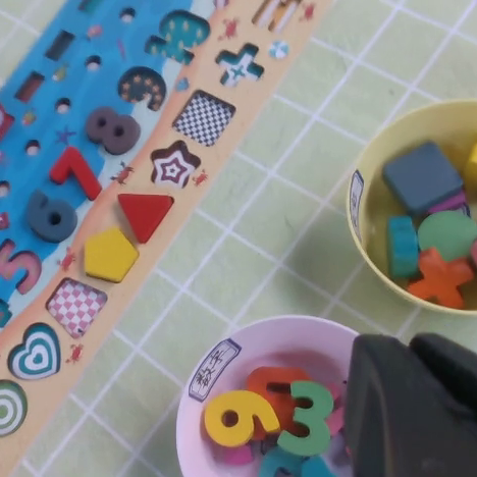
Taking its longest dimension, the teal block seen at 402,248 measures about 34 mm.
